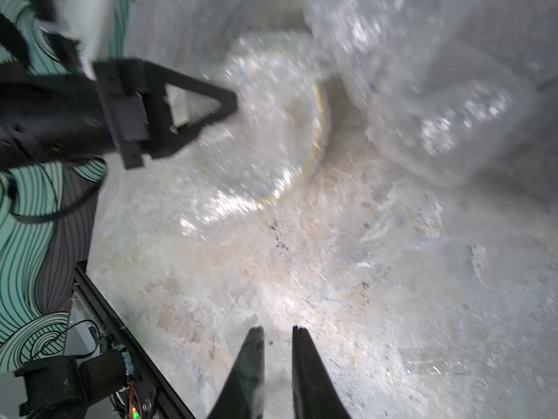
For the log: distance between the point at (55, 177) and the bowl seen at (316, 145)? The 3D distance between the point at (55, 177) and the bowl seen at (316, 145) comes to 0.628 m.
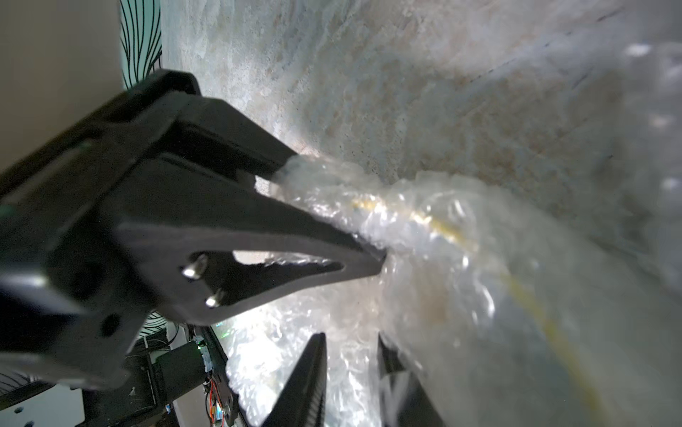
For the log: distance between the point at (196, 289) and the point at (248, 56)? The 3D distance between the point at (196, 289) and the point at (248, 56) comes to 0.205 m.
